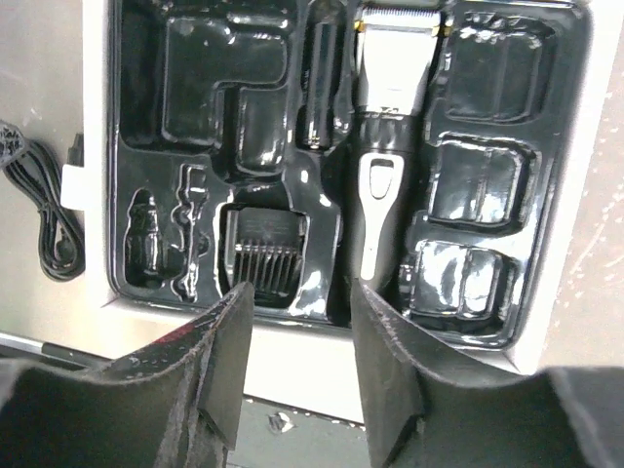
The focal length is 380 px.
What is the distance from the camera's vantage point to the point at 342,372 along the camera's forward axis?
297mm

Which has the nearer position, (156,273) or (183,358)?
(183,358)

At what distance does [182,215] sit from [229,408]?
149 millimetres

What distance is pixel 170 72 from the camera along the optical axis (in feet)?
0.82

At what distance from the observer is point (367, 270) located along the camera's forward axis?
9.14 inches

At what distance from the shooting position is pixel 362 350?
0.414 feet

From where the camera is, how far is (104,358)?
317mm

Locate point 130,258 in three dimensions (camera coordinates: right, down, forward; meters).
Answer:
(-0.113, 0.013, 0.237)

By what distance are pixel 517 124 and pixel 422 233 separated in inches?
3.03

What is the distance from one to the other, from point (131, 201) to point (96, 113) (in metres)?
0.05

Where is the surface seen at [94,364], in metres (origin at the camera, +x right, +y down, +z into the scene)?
(-0.183, 0.107, 0.318)

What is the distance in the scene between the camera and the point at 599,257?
0.26m

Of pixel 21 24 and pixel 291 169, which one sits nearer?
pixel 291 169

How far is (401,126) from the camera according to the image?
211mm

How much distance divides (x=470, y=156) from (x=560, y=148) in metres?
0.05

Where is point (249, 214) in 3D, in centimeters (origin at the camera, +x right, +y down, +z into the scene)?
(-3.8, -1.4, 22.9)

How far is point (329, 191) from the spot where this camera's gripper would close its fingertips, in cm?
8.7

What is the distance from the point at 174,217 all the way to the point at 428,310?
165 millimetres

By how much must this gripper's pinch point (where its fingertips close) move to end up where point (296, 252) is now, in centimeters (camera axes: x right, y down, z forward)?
(-0.5, -1.1, 8.6)

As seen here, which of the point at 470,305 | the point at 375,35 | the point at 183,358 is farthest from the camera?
the point at 470,305

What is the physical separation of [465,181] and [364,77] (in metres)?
0.08

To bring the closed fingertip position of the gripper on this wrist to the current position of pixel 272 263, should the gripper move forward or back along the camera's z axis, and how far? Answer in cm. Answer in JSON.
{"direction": "forward", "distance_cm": 8.8}

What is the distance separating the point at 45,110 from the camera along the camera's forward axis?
281mm

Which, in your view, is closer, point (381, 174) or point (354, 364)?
point (381, 174)

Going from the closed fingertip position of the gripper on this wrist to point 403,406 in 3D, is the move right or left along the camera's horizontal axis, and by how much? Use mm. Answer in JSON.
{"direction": "right", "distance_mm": 22}

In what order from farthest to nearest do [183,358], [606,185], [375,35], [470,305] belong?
[606,185], [470,305], [375,35], [183,358]

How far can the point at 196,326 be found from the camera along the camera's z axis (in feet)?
0.32
